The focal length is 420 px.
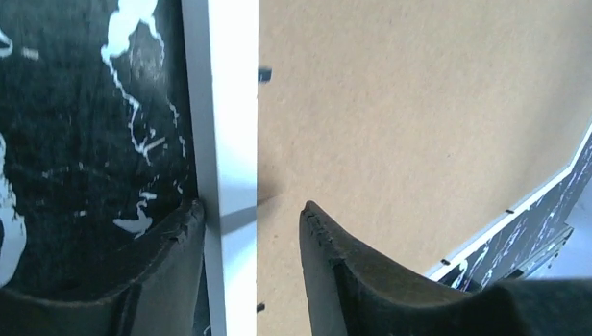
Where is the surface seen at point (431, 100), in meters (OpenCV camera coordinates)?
(0.066, -0.033, 0.211)

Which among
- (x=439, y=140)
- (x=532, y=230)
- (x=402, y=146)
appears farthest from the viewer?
(x=532, y=230)

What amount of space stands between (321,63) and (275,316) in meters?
0.128

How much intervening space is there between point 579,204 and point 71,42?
0.848 m

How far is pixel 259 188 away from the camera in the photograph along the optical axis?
15.5 cm

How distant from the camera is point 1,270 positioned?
108 mm

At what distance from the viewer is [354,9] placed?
0.472 ft

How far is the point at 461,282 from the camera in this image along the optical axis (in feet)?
1.477

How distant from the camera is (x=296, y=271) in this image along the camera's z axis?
0.201 metres

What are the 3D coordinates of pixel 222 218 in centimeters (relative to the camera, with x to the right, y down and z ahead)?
(-2.6, 1.7, 14.2)

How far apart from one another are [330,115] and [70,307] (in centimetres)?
12.8

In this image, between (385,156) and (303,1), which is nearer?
(303,1)

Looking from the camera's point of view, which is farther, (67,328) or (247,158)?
(247,158)

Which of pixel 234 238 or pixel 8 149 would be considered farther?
pixel 234 238

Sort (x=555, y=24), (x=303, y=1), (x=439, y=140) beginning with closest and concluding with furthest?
(x=303, y=1) → (x=439, y=140) → (x=555, y=24)

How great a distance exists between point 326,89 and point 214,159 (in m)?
0.051

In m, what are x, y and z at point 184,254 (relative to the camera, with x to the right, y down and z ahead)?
(-0.032, 0.025, 0.117)

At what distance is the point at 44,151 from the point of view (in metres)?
0.101

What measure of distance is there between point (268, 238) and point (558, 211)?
0.598 metres

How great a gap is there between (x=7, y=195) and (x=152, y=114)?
4.3 centimetres

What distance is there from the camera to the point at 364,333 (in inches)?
2.74

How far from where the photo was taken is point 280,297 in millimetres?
203

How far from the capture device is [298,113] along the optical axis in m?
0.150
